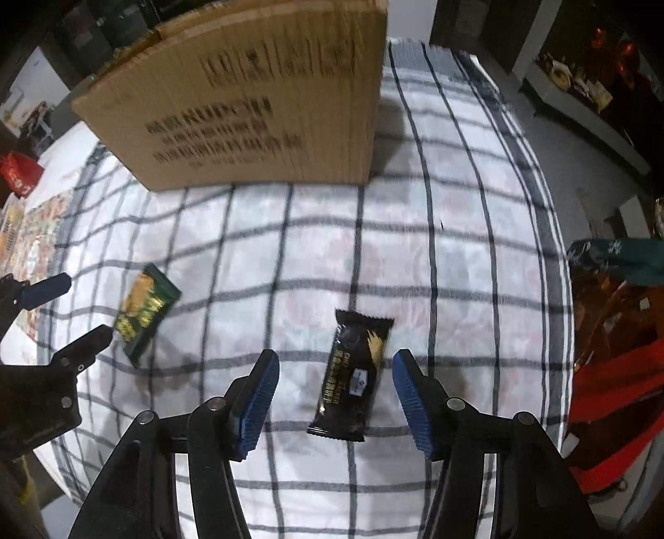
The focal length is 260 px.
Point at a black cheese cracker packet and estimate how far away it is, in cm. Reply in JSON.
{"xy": [356, 354], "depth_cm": 16.9}
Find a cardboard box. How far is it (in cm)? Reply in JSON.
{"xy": [243, 90], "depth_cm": 10.8}
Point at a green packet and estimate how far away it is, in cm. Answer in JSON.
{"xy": [153, 294], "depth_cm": 18.3}
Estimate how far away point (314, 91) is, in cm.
11.1
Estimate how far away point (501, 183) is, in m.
0.21
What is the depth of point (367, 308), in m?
0.18
